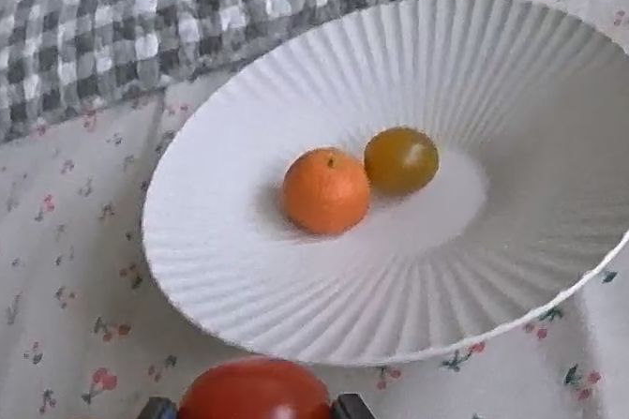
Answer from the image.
More than 80 mm wide: is that true of the large orange at x=324, y=194?
Nope

How far does the large orange at x=324, y=194 lie from the point of view of this shot in millimeters?
The camera is 283 mm from the large orange at x=324, y=194.

